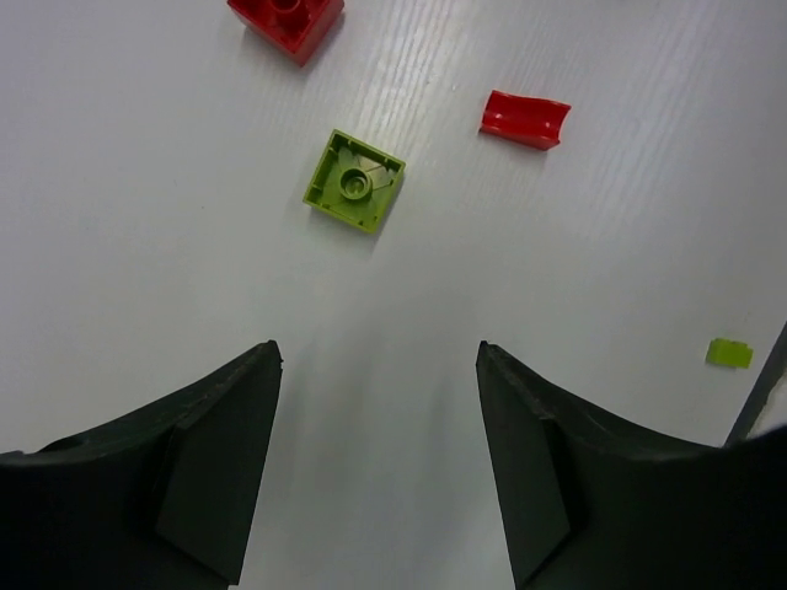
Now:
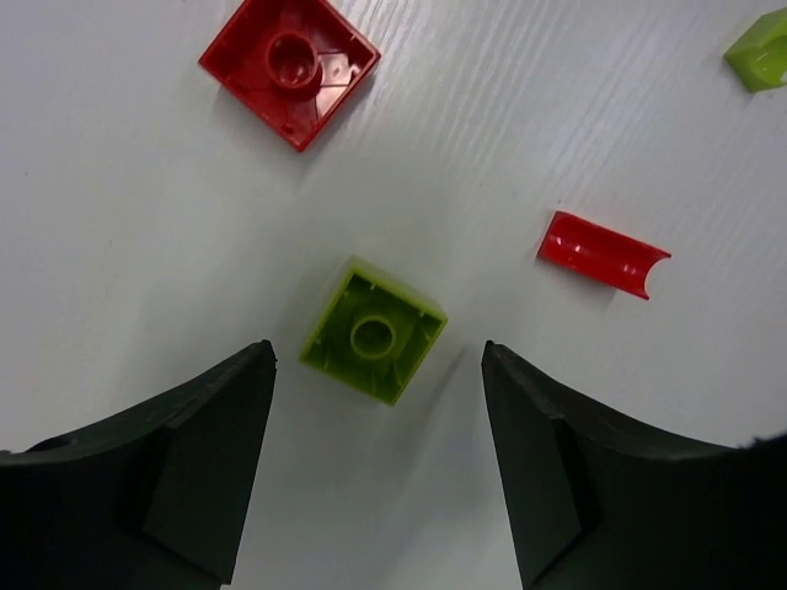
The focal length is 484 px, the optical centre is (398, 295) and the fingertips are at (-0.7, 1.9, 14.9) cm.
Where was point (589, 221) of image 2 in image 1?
[513, 95]
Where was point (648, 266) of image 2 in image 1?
[560, 120]
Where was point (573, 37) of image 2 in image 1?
out of view
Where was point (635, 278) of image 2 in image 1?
[551, 130]
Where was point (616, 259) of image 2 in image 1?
[536, 120]
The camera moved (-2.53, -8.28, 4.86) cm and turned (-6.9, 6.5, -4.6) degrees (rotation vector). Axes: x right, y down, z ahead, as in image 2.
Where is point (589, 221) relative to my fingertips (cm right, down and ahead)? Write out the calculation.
In image 1: (513, 95)
Lens distortion: small
Corrected for the turn = (513, 95) rotated by (6.9, -6.5, 4.6) degrees = (480, 37)
Shift in y = 37 - 221 = -184 px
Pixels from centre = 37 - 295 = -258 px
Depth = (focal length * move down - pixels from centre * move ahead) / shift = (484 * (-8.28) - (-258) * 4.86) / (-184) = (-4007.52 - (-1253.88)) / (-184) = -2753.64 / (-184) = 15.0 cm
Right of the camera = (x - centre x) * depth / focal length = (589 - 398) * 15.0 / 484 = 5.9 cm
Down from the camera = (y - centre y) * depth / focal length = (221 - 295) * 15.0 / 484 = -2.3 cm
From the fingertips = (right, down, depth) - fingertips = (5.9, -2.3, 15.0) - (-0.7, 1.9, 14.9) = (6.6, -4.2, 0.1) cm
If I closed now, would that point be between the fingertips? no
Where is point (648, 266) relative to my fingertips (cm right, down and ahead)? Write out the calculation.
In image 1: (560, 120)
Lens distortion: small
Corrected for the turn = (560, 120) rotated by (6.9, -6.5, 4.6) degrees = (523, 70)
Shift in y = 70 - 266 = -196 px
Pixels from centre = 70 - 295 = -225 px
Depth = (focal length * move down - pixels from centre * move ahead) / shift = (484 * (-8.28) - (-225) * 4.86) / (-196) = (-4007.52 - (-1093.5)) / (-196) = -2914.02 / (-196) = 14.9 cm
Right of the camera = (x - centre x) * depth / focal length = (648 - 398) * 14.9 / 484 = 7.7 cm
Down from the camera = (y - centre y) * depth / focal length = (266 - 295) * 14.9 / 484 = -0.9 cm
From the fingertips = (right, down, depth) - fingertips = (7.7, -0.9, 14.9) - (-0.7, 1.9, 14.9) = (8.4, -2.8, 0.0) cm
If I closed now, would that point be between the fingertips? no
